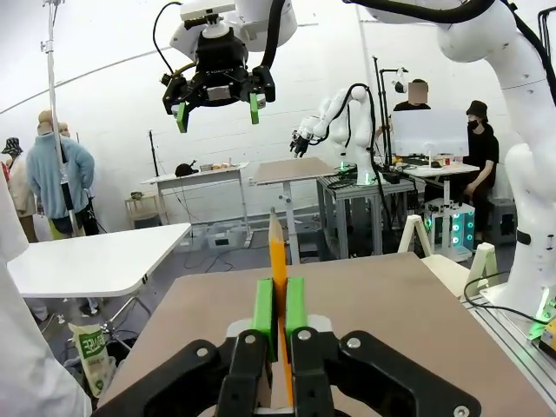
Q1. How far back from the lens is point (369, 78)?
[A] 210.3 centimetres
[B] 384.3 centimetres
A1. [B] 384.3 centimetres

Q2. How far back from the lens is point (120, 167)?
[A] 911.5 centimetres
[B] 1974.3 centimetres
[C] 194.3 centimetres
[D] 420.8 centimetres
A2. [D] 420.8 centimetres

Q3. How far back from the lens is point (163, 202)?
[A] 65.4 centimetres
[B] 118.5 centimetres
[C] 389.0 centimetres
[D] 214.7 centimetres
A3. [C] 389.0 centimetres

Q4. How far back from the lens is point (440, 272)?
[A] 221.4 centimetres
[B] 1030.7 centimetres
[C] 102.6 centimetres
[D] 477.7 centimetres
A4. [C] 102.6 centimetres

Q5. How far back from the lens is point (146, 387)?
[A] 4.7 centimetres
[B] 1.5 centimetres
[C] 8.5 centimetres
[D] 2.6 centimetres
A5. [C] 8.5 centimetres

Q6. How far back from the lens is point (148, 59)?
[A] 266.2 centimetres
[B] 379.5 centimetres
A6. [B] 379.5 centimetres

